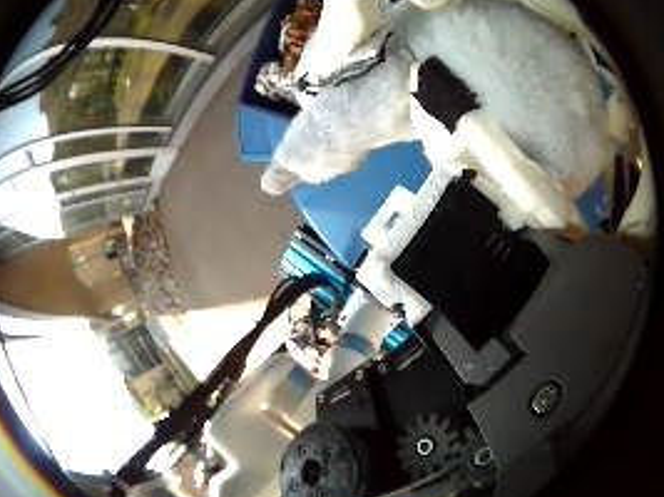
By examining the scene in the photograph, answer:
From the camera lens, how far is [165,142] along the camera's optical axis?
1.616m

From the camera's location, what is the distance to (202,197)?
1.908 m

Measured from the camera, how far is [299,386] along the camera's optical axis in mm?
259

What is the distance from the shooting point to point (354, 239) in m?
0.403

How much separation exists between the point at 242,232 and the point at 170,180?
2.005m

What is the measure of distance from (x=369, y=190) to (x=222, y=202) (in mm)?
1891

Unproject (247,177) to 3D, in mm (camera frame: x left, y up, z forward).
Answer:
(741, 620, 1487)

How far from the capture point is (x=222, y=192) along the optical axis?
1701 mm

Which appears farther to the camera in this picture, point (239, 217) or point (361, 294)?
point (239, 217)

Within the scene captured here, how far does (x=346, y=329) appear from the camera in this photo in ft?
1.366

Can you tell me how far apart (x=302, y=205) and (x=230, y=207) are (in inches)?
64.29

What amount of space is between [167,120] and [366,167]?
2.601 meters

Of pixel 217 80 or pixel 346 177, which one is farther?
pixel 217 80

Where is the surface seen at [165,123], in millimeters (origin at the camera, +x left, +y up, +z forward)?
(1924, 1430, 1366)

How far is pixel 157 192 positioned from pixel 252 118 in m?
3.553

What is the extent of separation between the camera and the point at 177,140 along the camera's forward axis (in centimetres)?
169.1

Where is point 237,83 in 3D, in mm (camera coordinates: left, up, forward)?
(838, 1512, 1192)

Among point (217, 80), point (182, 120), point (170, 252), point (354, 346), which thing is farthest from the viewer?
point (170, 252)

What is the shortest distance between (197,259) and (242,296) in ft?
3.517

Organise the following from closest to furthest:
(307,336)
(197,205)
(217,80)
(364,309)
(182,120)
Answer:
1. (364,309)
2. (307,336)
3. (217,80)
4. (182,120)
5. (197,205)

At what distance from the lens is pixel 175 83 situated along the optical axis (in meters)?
1.005

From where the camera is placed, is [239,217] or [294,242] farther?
[239,217]

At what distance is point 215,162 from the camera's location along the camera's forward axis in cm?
162.0
